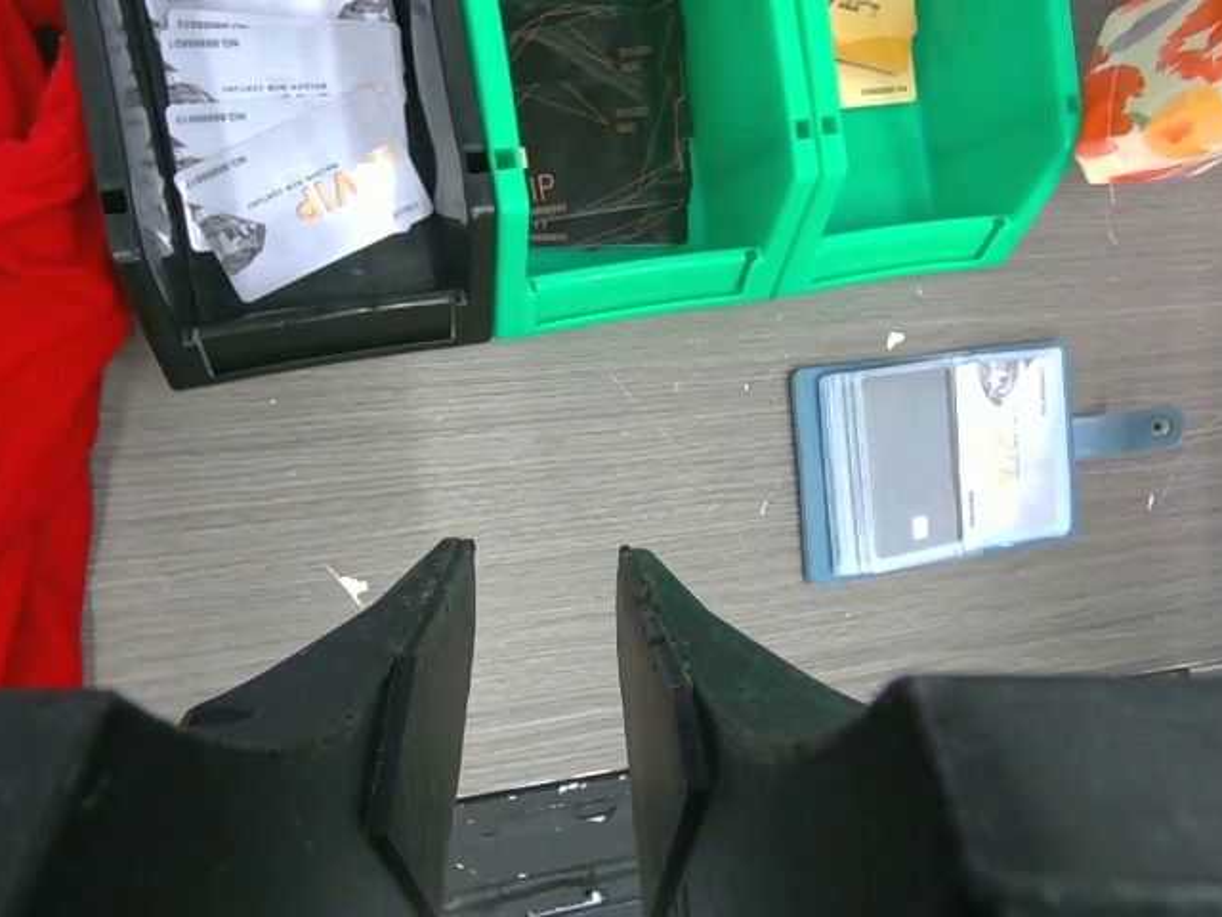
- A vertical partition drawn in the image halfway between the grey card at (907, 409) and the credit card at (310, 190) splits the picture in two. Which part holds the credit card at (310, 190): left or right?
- left
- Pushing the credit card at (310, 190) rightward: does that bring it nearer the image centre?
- yes
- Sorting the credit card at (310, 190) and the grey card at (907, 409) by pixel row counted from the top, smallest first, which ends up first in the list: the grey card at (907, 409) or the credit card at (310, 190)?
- the credit card
